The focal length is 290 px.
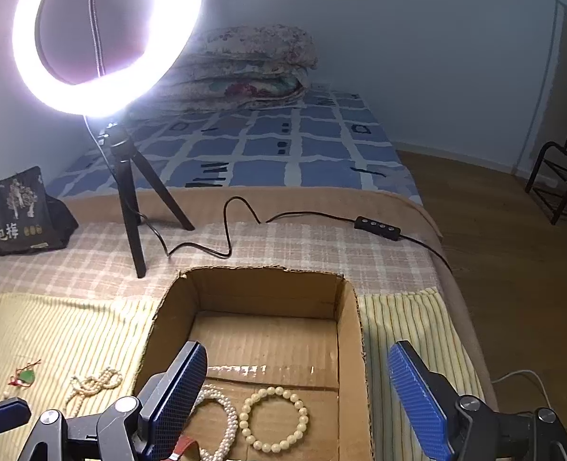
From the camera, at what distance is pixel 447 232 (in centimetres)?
97.7

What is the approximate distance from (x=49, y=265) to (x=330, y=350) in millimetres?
454

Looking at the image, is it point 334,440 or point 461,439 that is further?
point 334,440

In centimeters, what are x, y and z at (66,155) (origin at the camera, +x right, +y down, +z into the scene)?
(-71.1, -27.0, 74.5)

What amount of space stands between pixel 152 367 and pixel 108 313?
5.36 inches

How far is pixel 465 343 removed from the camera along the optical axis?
275mm

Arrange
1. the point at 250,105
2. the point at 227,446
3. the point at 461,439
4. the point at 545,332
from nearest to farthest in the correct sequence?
the point at 461,439
the point at 227,446
the point at 545,332
the point at 250,105

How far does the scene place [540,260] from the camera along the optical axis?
0.845 meters

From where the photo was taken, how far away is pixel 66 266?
36.8cm

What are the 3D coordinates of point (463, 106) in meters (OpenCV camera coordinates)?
(0.979, -0.729, 1.302)

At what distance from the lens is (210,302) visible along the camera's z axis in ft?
0.968

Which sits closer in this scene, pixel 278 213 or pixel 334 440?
pixel 334 440

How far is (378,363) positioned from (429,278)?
0.148 m

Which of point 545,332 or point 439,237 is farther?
point 545,332

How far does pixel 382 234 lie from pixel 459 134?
1.444 metres

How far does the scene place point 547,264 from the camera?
826mm

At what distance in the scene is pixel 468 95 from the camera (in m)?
1.256

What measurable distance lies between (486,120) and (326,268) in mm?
1628

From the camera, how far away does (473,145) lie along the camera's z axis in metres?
1.432

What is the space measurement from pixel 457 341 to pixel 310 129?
0.719m

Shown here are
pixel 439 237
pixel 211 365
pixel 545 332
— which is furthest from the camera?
pixel 545 332

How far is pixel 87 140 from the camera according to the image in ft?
2.769

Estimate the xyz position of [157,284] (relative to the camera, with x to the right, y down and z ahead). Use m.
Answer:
(-0.159, 0.064, 0.341)
